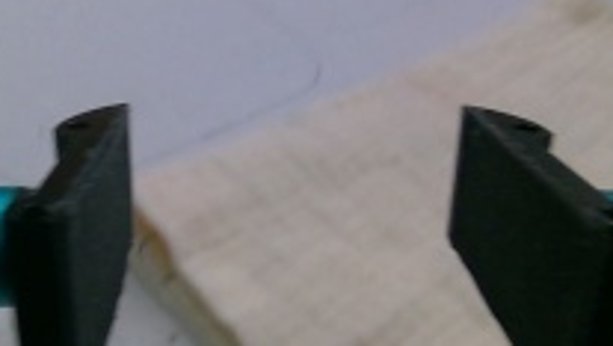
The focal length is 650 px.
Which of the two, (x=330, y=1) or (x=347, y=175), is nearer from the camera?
(x=347, y=175)

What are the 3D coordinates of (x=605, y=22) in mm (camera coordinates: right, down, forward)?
(162, -83, 366)

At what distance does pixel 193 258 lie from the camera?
0.183 m

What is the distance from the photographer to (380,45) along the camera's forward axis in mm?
294

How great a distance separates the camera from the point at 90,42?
9.64 inches

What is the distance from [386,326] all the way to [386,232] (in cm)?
3.6

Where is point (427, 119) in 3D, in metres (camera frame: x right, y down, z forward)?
(0.047, -0.022, 0.261)

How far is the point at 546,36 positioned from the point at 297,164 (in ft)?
0.597

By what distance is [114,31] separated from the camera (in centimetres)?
25.4

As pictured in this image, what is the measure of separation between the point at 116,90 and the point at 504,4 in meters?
0.228

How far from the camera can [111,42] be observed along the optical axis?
0.248 m

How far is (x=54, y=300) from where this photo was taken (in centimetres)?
6.9

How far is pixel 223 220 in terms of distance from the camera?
0.196 m

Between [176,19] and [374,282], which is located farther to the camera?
[176,19]

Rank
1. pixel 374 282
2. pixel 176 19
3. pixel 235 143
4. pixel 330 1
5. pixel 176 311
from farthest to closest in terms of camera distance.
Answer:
pixel 330 1 → pixel 176 19 → pixel 235 143 → pixel 374 282 → pixel 176 311

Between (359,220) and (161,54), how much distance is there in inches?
4.10

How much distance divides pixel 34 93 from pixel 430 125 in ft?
0.492

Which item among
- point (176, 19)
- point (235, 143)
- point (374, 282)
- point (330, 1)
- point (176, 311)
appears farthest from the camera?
point (330, 1)

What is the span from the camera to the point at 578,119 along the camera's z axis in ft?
0.942

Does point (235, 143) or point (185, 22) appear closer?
point (235, 143)

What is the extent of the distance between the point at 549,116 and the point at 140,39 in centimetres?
17.4

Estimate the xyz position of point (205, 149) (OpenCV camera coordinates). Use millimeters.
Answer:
(-35, -8, 217)

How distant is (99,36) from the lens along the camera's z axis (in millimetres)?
248
